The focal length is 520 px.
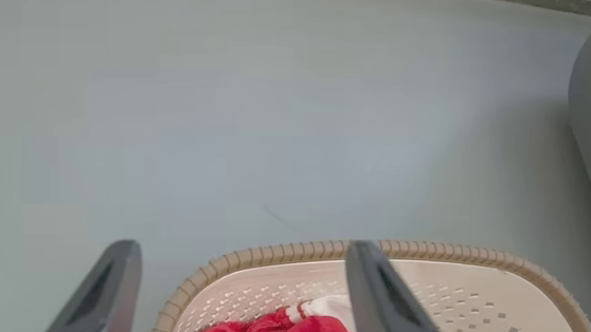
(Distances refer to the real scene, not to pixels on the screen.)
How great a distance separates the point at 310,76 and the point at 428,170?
151 millimetres

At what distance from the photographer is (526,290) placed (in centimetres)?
34.8

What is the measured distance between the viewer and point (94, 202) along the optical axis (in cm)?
40.4

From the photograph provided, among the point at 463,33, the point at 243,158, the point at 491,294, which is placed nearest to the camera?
the point at 491,294

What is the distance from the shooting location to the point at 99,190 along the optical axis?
16.12 inches

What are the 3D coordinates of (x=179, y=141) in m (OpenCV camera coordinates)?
(-0.103, -0.023, 0.458)

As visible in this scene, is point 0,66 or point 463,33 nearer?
point 0,66

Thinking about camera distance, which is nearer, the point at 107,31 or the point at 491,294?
the point at 491,294

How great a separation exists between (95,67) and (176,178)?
12.7cm

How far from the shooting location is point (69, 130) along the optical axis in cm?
42.3

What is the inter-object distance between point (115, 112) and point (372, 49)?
0.289 m

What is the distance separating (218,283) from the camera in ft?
0.915

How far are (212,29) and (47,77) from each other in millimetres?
169

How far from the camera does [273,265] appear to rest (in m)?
0.288

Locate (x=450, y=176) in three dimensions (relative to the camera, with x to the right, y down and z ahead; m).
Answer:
(0.155, 0.012, 0.554)

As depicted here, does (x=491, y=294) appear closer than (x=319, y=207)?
Yes

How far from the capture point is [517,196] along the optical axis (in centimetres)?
57.4

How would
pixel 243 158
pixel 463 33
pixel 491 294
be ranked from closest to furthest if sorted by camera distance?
pixel 491 294 → pixel 243 158 → pixel 463 33

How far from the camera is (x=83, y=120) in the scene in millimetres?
432

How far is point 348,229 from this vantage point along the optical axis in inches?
18.88

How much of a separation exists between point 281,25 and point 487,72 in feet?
0.825

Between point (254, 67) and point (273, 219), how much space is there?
0.160 m

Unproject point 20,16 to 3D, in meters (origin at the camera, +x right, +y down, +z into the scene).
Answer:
(-0.247, -0.137, 0.455)
